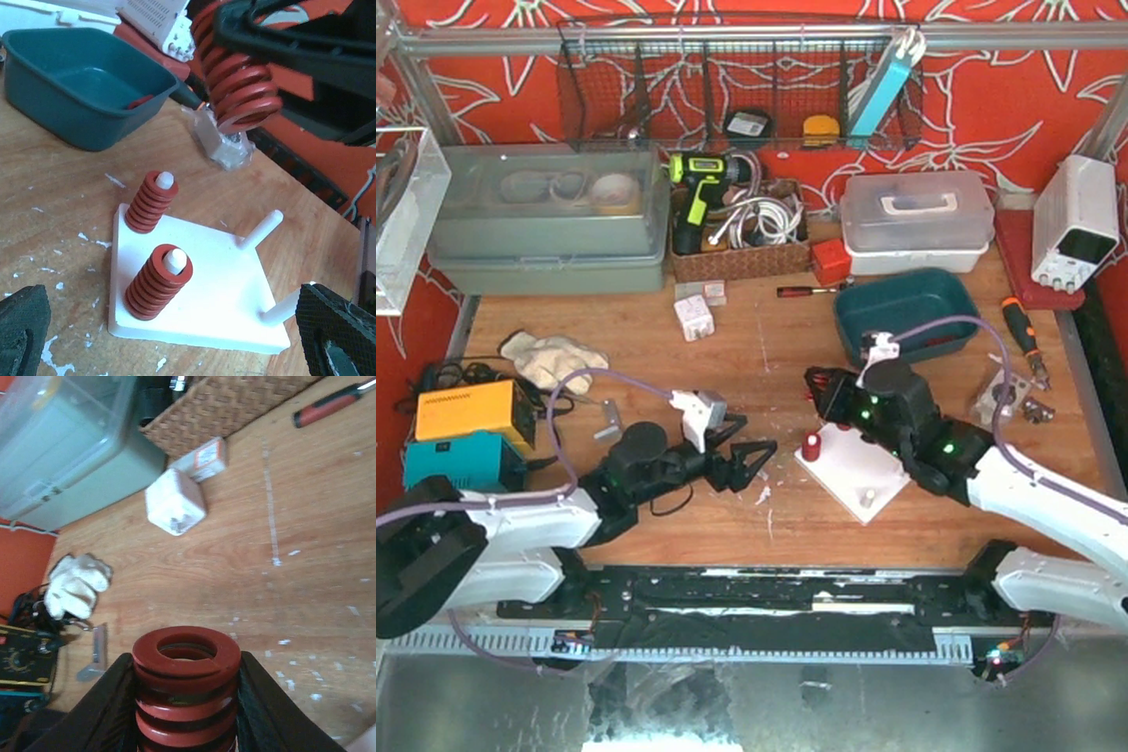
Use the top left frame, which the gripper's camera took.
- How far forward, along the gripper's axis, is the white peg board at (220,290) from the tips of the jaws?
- 0.134 metres
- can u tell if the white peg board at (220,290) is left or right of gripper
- right
